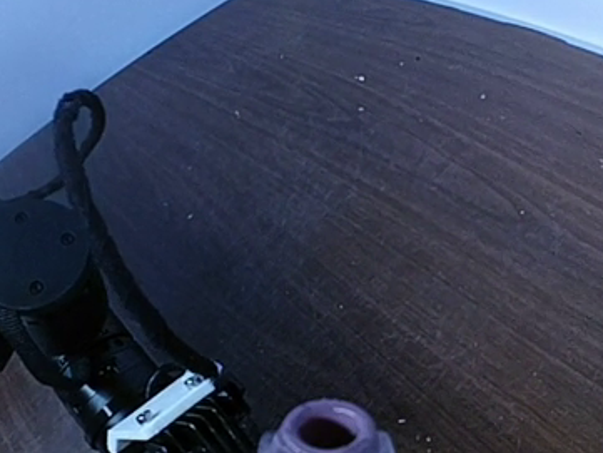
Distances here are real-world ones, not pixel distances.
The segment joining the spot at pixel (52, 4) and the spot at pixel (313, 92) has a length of 44 centimetres.
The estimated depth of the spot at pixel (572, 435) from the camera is 30 centimetres.
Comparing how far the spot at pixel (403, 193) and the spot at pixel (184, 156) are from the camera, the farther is the spot at pixel (184, 156).
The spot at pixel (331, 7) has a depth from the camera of 74 centimetres.
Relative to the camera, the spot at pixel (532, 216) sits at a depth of 42 centimetres.
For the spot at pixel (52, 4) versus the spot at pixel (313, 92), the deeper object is the spot at pixel (52, 4).
